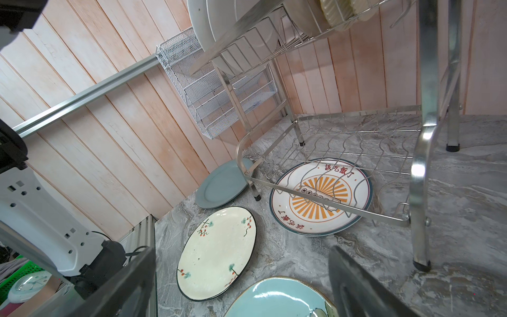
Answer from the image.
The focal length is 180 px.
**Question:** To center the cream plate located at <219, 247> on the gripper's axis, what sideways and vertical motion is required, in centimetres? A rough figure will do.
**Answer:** Move the gripper 6 centimetres to the left and 27 centimetres down.

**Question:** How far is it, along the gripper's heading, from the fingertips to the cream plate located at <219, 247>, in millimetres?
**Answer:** About 215 millimetres along the axis.

